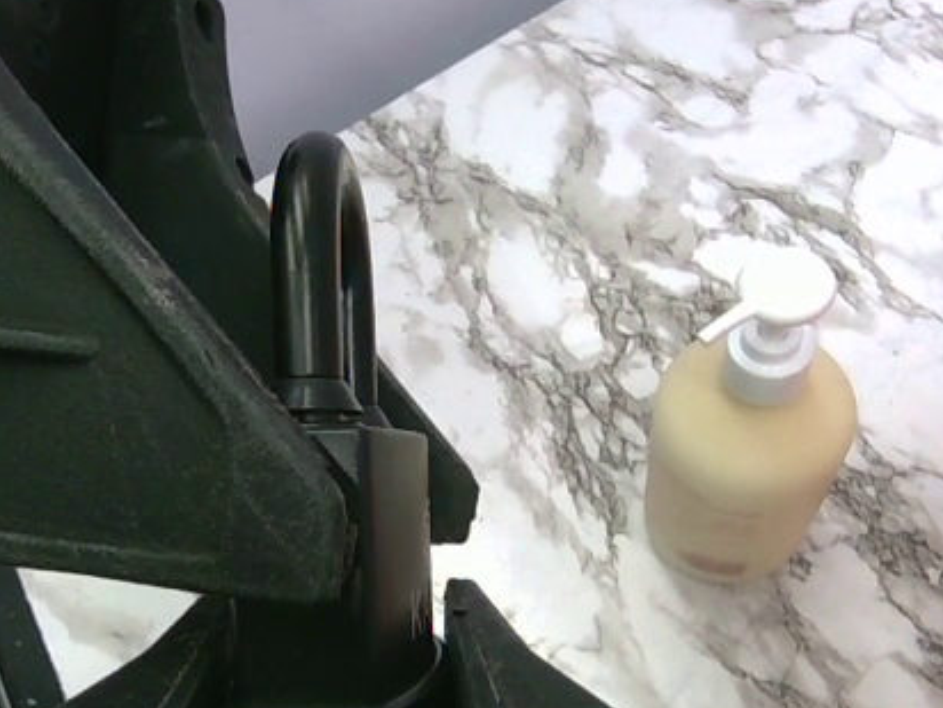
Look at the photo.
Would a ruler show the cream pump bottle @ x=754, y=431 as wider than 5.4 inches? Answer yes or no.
No
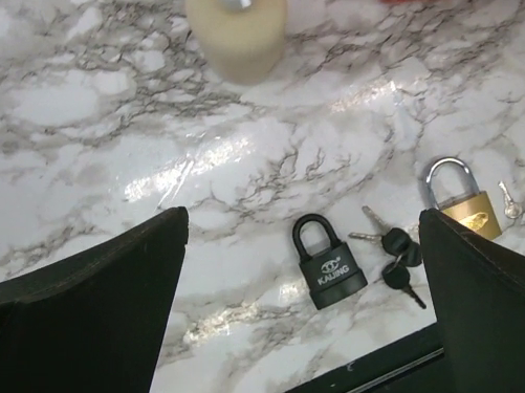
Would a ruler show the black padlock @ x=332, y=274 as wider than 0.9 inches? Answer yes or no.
Yes
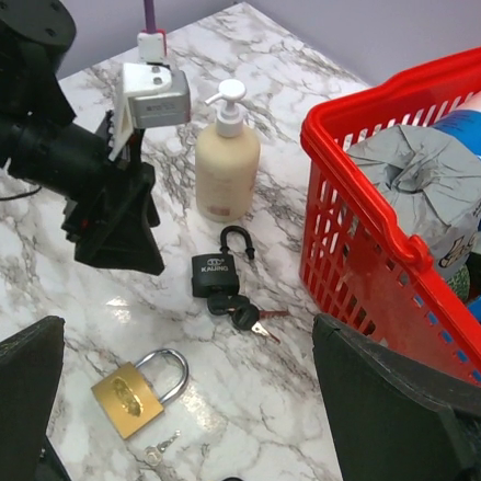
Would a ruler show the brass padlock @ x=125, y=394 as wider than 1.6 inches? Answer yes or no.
Yes
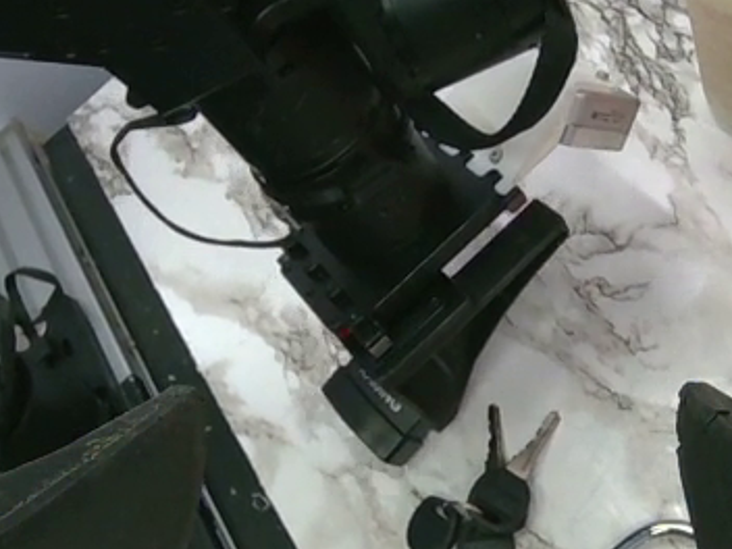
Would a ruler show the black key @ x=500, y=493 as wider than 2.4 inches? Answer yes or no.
No
